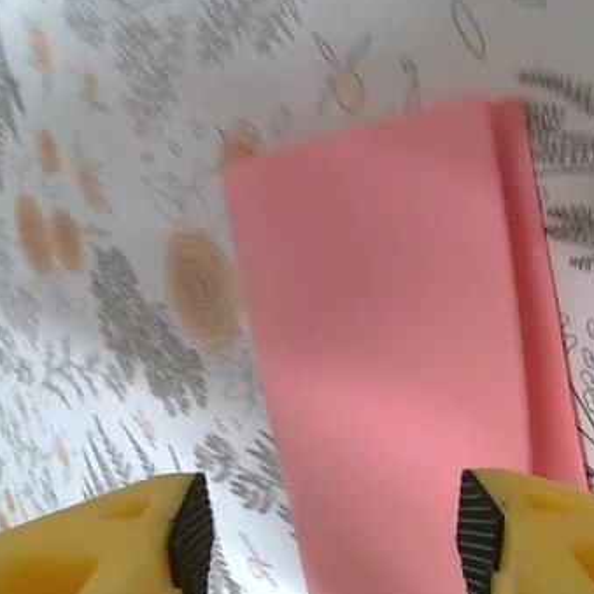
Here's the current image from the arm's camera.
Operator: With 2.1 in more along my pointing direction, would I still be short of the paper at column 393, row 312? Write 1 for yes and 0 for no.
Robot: 1
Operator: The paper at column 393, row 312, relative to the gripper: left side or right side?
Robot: Looks like right.
